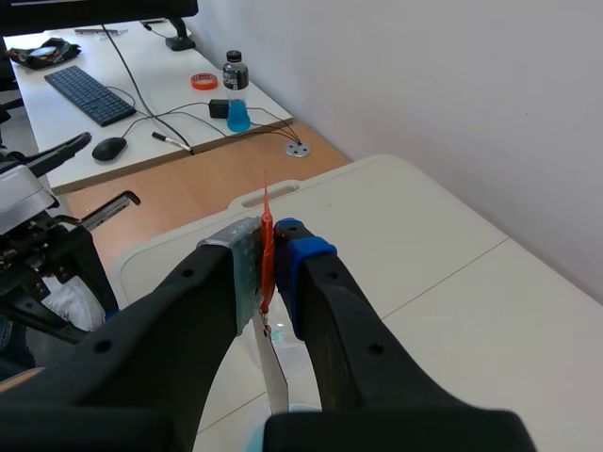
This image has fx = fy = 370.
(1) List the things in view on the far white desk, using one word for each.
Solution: Keyboard, mouse, bottle, tape, cables, pen
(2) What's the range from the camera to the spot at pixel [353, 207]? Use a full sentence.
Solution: The spot at pixel [353, 207] is at a depth of 60.3 centimeters.
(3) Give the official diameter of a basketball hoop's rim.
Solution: 18 inches (about 46 cm)
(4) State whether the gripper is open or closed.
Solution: Closed on a thin object
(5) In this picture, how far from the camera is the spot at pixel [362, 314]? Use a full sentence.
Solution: The spot at pixel [362, 314] sits 7.5 centimeters from the camera.
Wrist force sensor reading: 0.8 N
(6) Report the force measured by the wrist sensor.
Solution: The wrist sensor measures a force of 0.8 N.
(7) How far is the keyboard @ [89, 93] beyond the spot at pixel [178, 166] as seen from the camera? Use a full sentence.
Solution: The front-to-back separation from the spot at pixel [178, 166] back to the keyboard @ [89, 93] is 19.6 centimeters.
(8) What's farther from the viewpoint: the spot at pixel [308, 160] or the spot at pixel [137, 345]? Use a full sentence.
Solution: Between the spot at pixel [137, 345] and the spot at pixel [308, 160], the one that lies farther from the camera is the spot at pixel [308, 160].
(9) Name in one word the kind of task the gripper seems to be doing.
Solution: Holding
